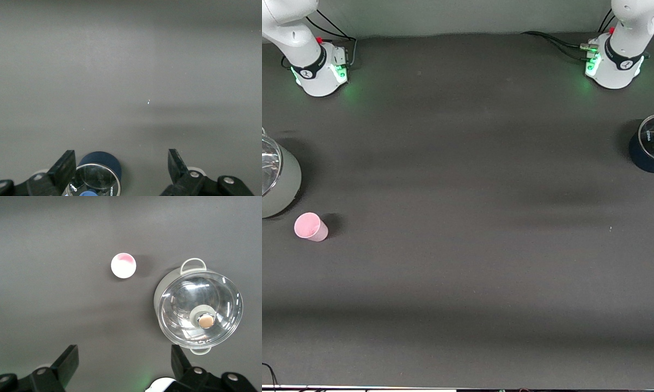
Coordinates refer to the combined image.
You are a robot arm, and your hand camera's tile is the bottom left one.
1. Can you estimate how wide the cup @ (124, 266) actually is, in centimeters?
Roughly 8.5 centimeters.
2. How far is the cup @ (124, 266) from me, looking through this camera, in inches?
Roughly 21.1 inches.
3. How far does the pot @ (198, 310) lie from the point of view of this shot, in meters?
Roughly 0.426 meters.
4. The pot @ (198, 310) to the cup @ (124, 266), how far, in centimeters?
Roughly 27.2 centimeters.
